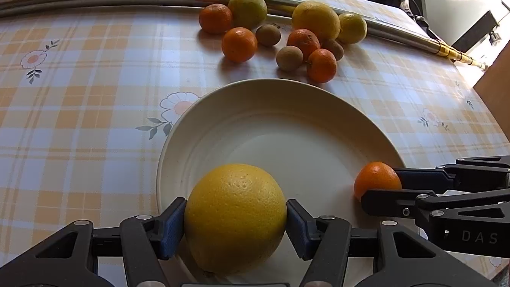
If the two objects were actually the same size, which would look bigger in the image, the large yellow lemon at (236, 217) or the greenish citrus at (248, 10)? the large yellow lemon
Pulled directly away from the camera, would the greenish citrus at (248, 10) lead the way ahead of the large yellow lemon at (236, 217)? yes
